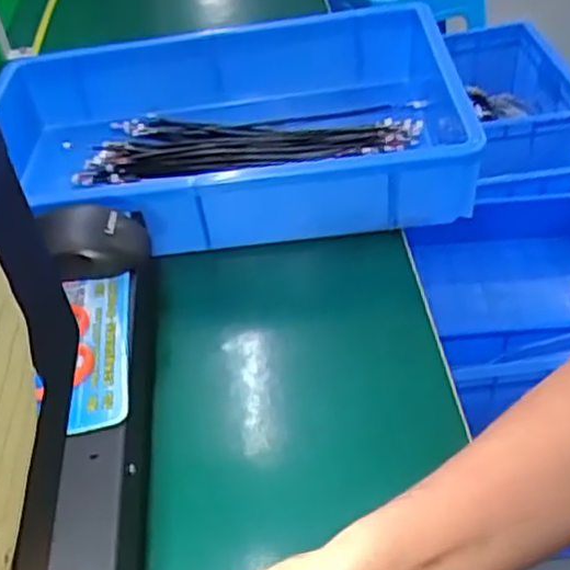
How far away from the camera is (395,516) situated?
32.2cm

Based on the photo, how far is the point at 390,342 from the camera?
633 mm

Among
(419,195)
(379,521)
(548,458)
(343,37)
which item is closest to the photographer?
(379,521)

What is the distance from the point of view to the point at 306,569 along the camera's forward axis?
29.9 centimetres

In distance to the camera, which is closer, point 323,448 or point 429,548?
point 429,548

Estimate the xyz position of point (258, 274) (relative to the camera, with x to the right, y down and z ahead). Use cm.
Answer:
(-2.2, -0.7, 60.5)

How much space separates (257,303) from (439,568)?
1.040 ft

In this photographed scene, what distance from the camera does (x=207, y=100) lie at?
0.79 metres

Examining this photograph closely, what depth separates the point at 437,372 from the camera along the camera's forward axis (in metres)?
0.65

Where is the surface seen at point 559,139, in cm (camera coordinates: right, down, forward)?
(45.8, -23.8, 129.4)

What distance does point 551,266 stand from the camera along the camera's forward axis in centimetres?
111.6

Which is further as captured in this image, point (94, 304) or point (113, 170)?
point (113, 170)

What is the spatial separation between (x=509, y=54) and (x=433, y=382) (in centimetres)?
112.8

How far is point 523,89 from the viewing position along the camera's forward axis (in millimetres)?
1597

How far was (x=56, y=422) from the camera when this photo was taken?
0.21 meters

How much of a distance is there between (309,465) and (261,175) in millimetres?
267

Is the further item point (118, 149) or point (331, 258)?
point (118, 149)

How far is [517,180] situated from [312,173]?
0.70 meters

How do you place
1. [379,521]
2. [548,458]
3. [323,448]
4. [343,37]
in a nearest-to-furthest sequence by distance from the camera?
[379,521], [548,458], [323,448], [343,37]

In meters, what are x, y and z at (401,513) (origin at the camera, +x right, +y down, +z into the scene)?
(0.052, 0.101, 0.324)

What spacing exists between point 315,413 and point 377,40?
37.4 centimetres

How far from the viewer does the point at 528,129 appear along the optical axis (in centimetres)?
128.5

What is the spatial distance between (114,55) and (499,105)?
104.2 cm
